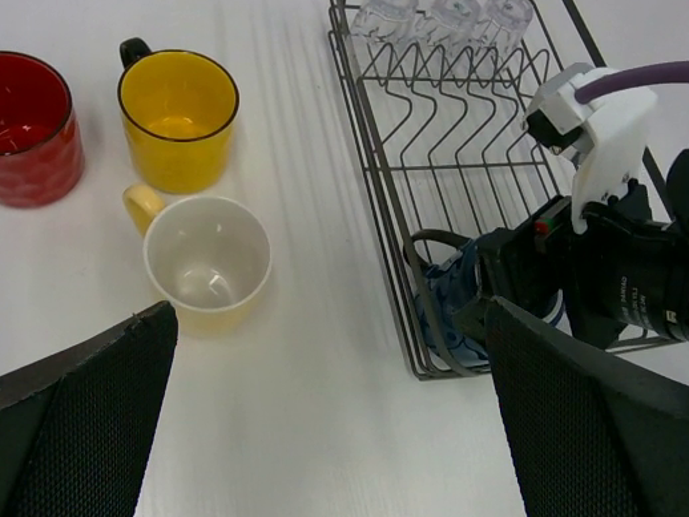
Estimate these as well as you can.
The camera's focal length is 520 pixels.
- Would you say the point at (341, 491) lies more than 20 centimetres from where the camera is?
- yes
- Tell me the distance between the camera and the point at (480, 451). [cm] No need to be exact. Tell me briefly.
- The point at (480, 451) sits 43 centimetres from the camera.
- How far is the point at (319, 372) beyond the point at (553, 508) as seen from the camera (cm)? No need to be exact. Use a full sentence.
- The difference in camera distance, the point at (319, 372) minus the point at (553, 508), is 31 centimetres.
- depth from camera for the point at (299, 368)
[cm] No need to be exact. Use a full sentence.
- Along the camera's viewing axis, the point at (299, 368) is 41 centimetres out.
